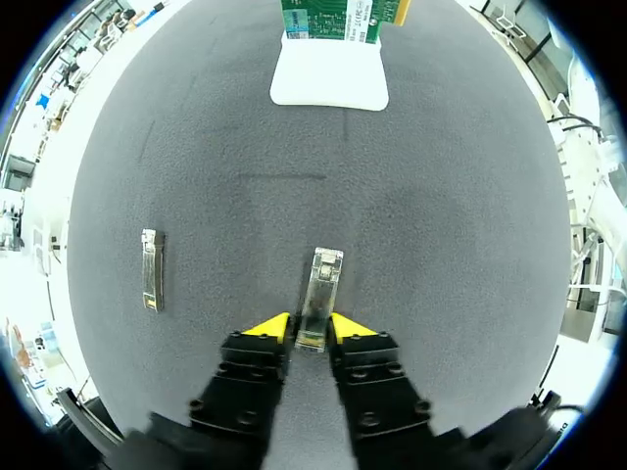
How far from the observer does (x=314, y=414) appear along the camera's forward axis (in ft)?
0.332

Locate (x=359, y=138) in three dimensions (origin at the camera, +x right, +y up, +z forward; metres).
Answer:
(0.026, 0.061, 0.113)

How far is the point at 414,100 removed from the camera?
11.4 centimetres

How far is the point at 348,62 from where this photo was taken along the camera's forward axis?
0.112m

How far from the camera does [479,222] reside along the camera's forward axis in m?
0.108

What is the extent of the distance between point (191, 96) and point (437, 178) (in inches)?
7.85

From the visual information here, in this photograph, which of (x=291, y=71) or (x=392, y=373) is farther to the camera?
(x=291, y=71)

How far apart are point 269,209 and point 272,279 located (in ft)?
0.127

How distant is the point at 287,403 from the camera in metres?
0.103

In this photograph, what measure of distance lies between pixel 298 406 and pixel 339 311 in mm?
75

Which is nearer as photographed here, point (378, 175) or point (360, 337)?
point (360, 337)

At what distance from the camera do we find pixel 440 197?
0.110 meters

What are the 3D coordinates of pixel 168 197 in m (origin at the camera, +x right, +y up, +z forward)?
(-0.100, 0.028, 0.113)

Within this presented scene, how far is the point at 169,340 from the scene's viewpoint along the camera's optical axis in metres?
0.107

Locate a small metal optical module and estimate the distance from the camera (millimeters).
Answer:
[317,293], 103 millimeters

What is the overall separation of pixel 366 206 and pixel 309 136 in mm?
54

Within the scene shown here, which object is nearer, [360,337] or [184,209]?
[360,337]

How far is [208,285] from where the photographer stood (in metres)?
0.109
